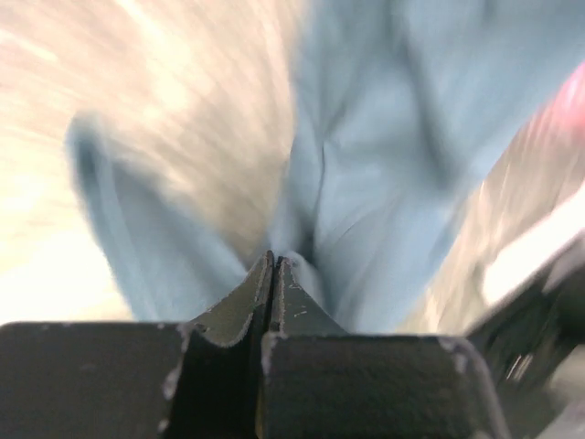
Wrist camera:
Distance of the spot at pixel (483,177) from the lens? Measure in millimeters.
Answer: 422 mm
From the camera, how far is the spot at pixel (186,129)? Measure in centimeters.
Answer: 33.0 cm
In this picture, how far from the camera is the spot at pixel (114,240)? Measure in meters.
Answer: 0.296 m
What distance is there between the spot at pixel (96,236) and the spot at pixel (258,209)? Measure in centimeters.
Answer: 13.9 cm
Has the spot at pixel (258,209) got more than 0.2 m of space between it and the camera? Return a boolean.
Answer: true
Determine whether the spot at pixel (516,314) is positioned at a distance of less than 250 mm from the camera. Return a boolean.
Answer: false
